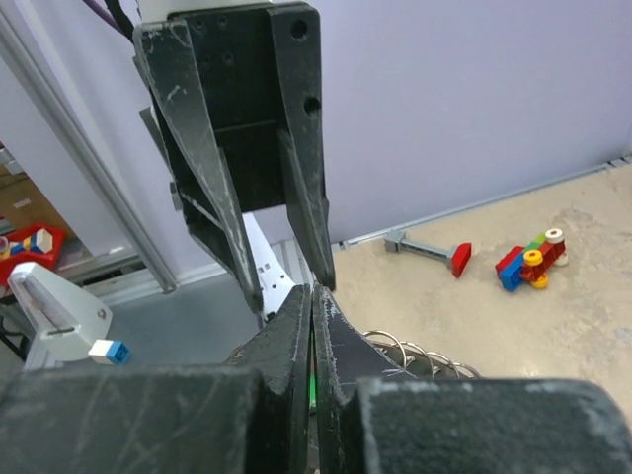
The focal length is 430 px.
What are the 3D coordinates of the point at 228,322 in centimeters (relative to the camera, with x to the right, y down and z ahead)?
(-16.4, 16.0, 80.1)

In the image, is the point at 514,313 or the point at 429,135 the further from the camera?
the point at 429,135

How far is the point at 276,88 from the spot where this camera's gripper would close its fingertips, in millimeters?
105

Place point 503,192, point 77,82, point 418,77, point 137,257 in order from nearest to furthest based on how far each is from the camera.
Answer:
1. point 77,82
2. point 418,77
3. point 503,192
4. point 137,257

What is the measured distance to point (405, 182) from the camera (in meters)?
0.89

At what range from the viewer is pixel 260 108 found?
0.680 ft

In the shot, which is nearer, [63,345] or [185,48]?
[185,48]

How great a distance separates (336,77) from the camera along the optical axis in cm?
73.5

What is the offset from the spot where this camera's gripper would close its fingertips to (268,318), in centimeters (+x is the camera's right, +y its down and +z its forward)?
(-6.5, 8.6, 45.2)

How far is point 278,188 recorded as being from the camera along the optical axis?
9.18 inches

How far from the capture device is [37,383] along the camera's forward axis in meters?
0.03

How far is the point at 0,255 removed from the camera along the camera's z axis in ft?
3.56

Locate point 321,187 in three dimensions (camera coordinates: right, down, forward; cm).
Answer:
(0.2, -2.2, 18.7)

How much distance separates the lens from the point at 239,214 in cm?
17.8

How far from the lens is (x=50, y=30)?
2.107 ft

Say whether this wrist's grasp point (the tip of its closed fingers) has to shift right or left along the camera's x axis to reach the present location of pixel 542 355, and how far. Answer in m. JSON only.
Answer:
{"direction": "right", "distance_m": 0.339}

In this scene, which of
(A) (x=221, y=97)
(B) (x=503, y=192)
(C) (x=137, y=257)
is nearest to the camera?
(A) (x=221, y=97)

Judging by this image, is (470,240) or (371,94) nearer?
(371,94)

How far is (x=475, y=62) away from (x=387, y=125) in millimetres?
185

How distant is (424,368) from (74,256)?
93.5 centimetres

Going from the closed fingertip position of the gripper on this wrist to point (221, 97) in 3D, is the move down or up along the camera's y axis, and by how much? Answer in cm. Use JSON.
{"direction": "up", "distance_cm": 9.3}

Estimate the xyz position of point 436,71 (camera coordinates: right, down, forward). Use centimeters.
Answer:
(21.3, -29.2, 75.7)

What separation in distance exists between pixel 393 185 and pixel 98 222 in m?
0.69

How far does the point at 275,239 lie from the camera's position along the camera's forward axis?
0.93 metres

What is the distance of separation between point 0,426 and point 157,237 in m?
0.90

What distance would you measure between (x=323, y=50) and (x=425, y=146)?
0.28 m

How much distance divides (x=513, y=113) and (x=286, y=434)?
0.91 metres
